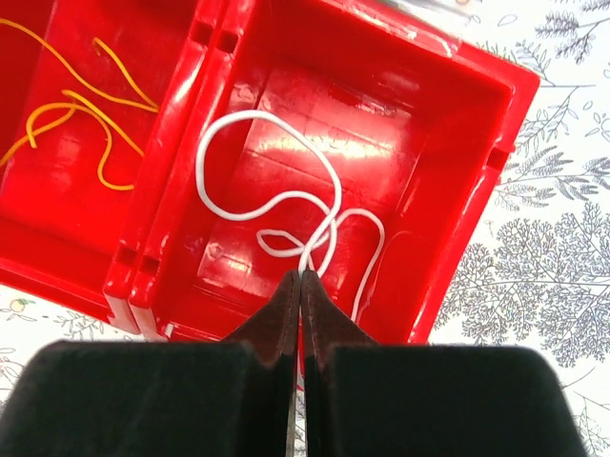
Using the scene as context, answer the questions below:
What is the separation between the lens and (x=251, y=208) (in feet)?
0.72

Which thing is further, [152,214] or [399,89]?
[399,89]

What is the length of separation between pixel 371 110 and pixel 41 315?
234mm

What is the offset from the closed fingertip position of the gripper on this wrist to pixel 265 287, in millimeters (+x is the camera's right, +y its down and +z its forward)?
(-23, 14, 78)

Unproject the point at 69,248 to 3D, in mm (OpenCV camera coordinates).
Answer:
(-134, 9, 211)

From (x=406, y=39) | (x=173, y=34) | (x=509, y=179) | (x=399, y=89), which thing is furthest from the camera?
(x=509, y=179)

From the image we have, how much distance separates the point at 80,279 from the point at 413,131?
195mm

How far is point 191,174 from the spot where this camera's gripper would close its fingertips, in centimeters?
5.9

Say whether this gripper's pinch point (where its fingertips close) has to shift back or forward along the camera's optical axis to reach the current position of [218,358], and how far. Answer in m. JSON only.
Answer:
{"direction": "back", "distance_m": 0.116}

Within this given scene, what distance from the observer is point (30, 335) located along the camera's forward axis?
22.9 cm

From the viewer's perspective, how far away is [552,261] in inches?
9.17

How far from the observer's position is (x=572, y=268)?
0.767 ft

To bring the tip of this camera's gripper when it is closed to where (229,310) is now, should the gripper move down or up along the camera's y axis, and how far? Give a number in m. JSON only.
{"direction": "down", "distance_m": 0.026}

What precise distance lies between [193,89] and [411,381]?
0.438 feet

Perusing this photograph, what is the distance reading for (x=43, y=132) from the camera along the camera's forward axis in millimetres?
208

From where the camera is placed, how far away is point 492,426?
30 millimetres

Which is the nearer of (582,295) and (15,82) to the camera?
(15,82)

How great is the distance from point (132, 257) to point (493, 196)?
0.20 metres

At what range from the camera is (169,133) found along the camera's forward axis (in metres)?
0.14

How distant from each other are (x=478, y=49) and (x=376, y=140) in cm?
8.2

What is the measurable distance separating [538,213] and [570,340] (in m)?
0.09

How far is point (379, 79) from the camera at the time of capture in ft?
0.59

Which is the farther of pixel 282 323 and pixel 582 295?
pixel 582 295

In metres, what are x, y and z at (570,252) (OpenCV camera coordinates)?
(0.166, 0.013, 0.232)

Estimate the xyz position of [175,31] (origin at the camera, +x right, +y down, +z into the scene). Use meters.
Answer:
(-0.071, -0.110, 0.203)

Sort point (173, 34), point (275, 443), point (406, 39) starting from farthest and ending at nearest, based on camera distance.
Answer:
point (173, 34), point (406, 39), point (275, 443)

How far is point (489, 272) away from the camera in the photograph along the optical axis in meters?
0.23
